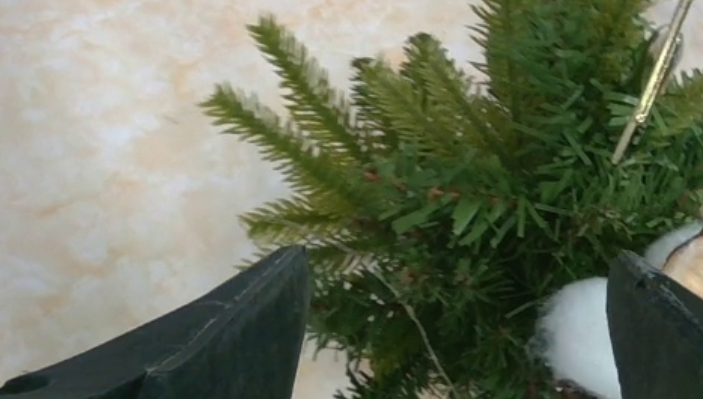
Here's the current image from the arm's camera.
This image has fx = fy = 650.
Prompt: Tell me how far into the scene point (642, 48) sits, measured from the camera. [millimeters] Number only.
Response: 183

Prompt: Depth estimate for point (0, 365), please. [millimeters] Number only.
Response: 476

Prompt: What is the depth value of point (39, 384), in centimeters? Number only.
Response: 7.9

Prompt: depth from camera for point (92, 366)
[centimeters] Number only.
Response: 8.7

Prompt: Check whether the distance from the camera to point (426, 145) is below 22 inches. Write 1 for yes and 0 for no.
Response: 1

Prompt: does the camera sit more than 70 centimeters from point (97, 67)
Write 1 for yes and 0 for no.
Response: 0

